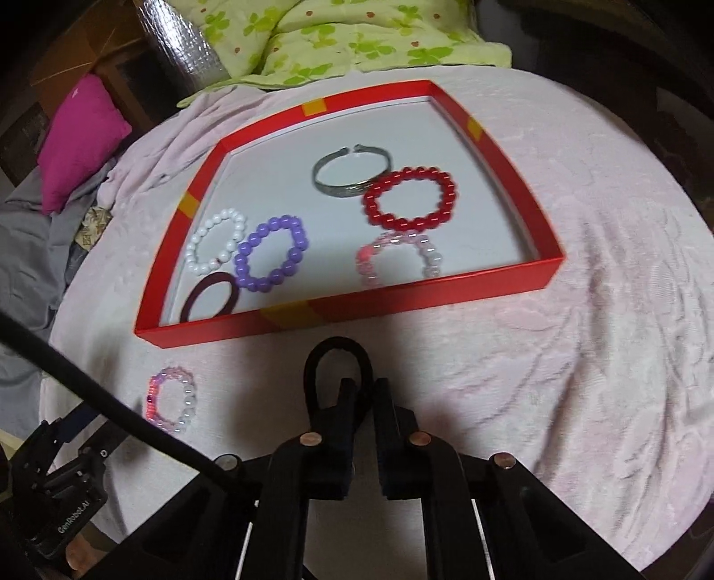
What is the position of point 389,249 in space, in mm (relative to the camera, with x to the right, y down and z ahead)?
(16, -38, 156)

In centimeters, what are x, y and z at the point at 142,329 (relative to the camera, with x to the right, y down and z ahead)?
(-15.6, 1.1, 14.8)

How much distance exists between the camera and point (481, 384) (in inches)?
4.63

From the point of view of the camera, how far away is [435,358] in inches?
5.03

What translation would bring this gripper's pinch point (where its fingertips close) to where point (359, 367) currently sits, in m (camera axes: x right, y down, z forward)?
(-0.002, -0.010, 0.005)

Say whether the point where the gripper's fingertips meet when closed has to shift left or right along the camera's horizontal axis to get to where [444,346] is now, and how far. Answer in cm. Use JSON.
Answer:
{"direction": "right", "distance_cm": 3.9}

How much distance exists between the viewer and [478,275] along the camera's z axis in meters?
0.112

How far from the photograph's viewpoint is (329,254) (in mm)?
164

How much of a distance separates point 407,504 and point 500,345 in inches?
3.47

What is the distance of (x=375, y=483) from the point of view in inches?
4.30

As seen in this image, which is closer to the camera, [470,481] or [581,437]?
[470,481]

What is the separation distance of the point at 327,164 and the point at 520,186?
0.509 ft

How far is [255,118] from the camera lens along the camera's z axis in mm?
367

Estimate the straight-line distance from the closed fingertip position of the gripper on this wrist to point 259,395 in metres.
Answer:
0.059

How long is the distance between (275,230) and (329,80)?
44.1 cm

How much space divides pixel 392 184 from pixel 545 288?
0.402 ft

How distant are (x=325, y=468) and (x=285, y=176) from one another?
9.05 inches

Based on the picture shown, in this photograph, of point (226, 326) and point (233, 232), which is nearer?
point (226, 326)

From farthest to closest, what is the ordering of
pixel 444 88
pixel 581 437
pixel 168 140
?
1. pixel 168 140
2. pixel 444 88
3. pixel 581 437

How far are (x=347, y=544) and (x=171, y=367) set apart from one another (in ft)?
0.540

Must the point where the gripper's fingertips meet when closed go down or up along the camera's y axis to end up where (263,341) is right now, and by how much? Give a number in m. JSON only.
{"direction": "up", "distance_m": 0.021}

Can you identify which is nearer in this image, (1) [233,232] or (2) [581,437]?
(2) [581,437]

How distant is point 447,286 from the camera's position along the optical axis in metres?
0.118

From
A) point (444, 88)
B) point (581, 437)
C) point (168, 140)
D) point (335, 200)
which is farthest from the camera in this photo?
point (168, 140)

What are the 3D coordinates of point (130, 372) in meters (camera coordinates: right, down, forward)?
(-0.204, 0.051, 0.174)

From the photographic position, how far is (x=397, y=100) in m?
0.240

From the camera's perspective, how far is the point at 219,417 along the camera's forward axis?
0.454ft
